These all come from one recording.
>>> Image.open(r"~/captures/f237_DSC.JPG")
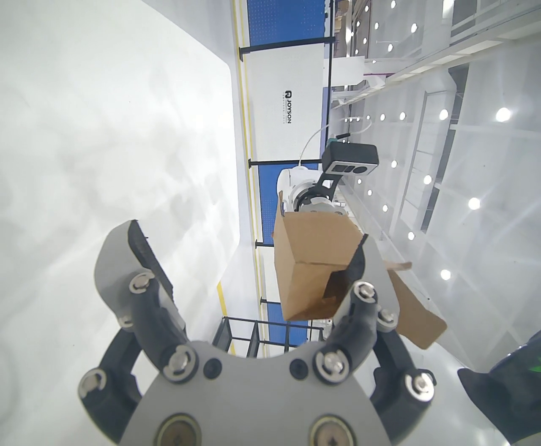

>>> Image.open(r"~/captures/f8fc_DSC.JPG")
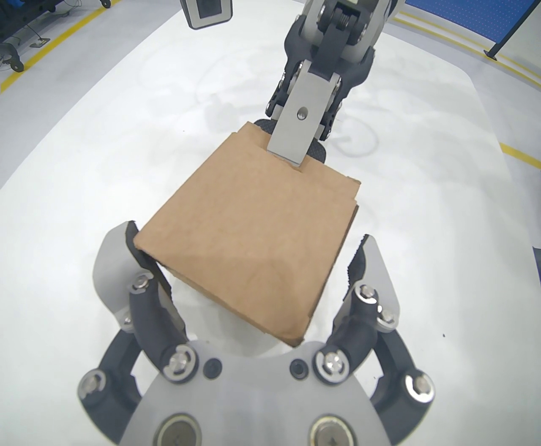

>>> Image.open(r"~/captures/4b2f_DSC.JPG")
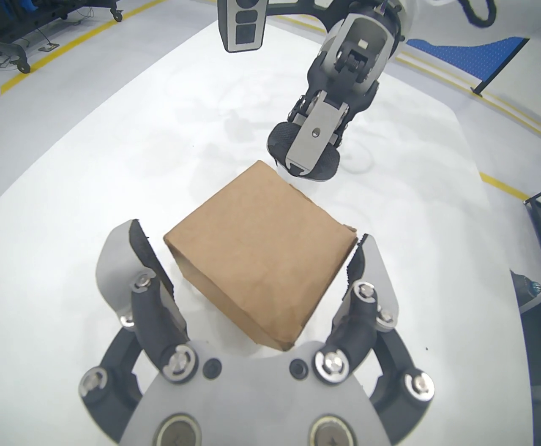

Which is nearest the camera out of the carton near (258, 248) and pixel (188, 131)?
the carton near (258, 248)

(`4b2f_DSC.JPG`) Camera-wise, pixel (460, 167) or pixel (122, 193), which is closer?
pixel (122, 193)

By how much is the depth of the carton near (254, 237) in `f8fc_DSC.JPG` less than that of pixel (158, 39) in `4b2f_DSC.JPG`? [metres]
1.42 m

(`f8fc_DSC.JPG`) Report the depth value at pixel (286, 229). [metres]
0.10 m

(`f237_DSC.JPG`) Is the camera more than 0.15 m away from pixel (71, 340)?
yes

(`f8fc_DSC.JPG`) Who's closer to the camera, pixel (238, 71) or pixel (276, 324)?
pixel (276, 324)

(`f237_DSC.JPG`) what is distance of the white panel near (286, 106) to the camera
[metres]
2.61 m

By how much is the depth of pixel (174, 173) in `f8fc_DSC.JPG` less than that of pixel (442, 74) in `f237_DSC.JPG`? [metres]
3.37 m

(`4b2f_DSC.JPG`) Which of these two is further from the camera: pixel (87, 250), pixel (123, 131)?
pixel (123, 131)

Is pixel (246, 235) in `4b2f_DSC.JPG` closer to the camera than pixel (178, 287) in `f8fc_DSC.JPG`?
yes

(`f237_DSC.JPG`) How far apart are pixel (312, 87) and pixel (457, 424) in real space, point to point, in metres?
3.03 m

